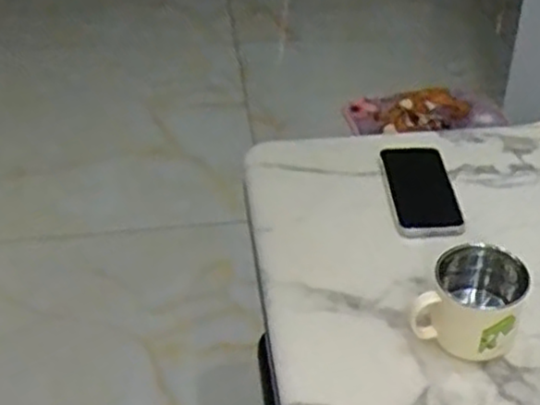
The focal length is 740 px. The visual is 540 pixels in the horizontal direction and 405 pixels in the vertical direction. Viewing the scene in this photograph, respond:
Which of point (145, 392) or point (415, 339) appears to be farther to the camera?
point (145, 392)

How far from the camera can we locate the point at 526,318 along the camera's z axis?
66.7cm

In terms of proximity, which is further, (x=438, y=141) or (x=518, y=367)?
(x=438, y=141)

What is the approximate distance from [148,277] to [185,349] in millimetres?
207

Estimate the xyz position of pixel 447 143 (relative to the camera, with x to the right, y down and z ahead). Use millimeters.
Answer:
(218, -74, 906)

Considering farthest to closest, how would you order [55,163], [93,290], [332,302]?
1. [55,163]
2. [93,290]
3. [332,302]

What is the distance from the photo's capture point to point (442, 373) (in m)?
0.629

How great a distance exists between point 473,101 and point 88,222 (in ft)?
2.554

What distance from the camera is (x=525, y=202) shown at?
2.660ft

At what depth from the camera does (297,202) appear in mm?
820

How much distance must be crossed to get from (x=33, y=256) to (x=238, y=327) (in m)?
0.427

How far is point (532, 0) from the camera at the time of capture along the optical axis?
4.917 feet

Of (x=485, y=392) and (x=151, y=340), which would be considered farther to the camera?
(x=151, y=340)

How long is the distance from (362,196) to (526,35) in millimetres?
941

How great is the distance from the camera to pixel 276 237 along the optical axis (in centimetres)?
78.5

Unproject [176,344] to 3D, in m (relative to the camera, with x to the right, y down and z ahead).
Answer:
(-0.151, 0.238, 1.289)

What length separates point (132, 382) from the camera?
4.105 feet

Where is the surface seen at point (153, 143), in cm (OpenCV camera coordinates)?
(-25.2, -13.0, 181.8)

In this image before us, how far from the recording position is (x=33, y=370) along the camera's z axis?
130.6cm

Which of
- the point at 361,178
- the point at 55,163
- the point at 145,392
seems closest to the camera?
the point at 361,178

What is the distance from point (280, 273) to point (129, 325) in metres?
0.670

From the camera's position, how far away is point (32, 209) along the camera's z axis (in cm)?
159.3

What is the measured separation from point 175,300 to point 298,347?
2.427ft
